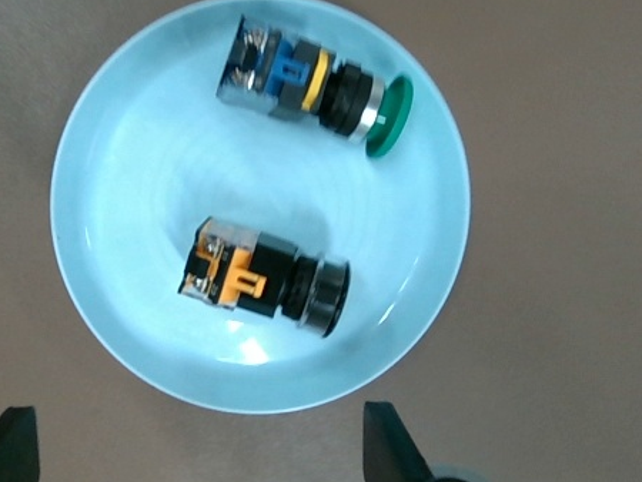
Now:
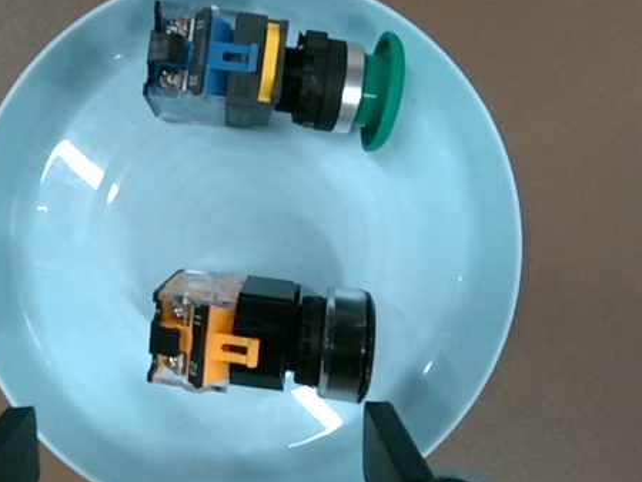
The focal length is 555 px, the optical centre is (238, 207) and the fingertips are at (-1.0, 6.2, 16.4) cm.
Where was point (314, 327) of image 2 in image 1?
[306, 278]
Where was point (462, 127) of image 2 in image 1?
[442, 156]
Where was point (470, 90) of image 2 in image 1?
[453, 130]
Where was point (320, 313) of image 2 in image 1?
[311, 269]
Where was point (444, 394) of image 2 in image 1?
[382, 347]
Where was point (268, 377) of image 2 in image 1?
[266, 306]
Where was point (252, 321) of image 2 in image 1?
[263, 264]
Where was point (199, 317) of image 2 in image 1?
[226, 254]
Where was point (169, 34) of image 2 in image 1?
[246, 43]
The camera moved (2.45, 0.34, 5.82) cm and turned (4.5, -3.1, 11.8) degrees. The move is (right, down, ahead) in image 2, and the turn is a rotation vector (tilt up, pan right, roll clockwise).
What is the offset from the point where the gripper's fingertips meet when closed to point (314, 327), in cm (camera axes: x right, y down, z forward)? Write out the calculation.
In image 1: (306, 278)
Lens distortion: small
Without the rotation = (306, 278) rotated by (-4.5, 3.1, -11.8) degrees = (355, 304)
Shift in x = 355 - 314 = 41 px
Pixels from centre = 355 - 238 = 117 px
Depth = (focal length · move right - pixels from centre · move ahead) / shift = (555 · 2.45 - 117 · 5.82) / 41 = (1359.75 - 680.94) / 41 = 678.81 / 41 = 16.6 cm
Right of the camera = (x - centre x) · depth / focal length = (314 - 238) · 16.6 / 555 = 2.3 cm
Down from the camera = (y - centre y) · depth / focal length = (327 - 207) · 16.6 / 555 = 3.6 cm
Offset = (right, down, depth) - fingertips = (2.3, 3.6, 16.6) - (-1.0, 6.2, 16.4) = (3.3, -2.6, 0.2) cm
Would closing now pinch that exact spot? no
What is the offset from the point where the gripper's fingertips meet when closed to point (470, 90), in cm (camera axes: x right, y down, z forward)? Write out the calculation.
In image 1: (453, 130)
Lens distortion: small
Without the rotation = (453, 130) rotated by (-4.5, 3.1, -11.8) degrees = (469, 127)
Shift in y = 127 - 90 = 37 px
Pixels from centre = 127 - 207 = -80 px
Depth = (focal length · move down - pixels from centre · move ahead) / shift = (555 · 0.34 - (-80) · 5.82) / 37 = (188.7 - (-465.6)) / 37 = 654.3 / 37 = 17.7 cm
Right of the camera = (x - centre x) · depth / focal length = (470 - 238) · 17.7 / 555 = 7.4 cm
Down from the camera = (y - centre y) · depth / focal length = (90 - 207) · 17.7 / 555 = -3.7 cm
Offset = (right, down, depth) - fingertips = (7.4, -3.7, 17.7) - (-1.0, 6.2, 16.4) = (8.4, -9.9, 1.3) cm
Would closing now pinch that exact spot? no
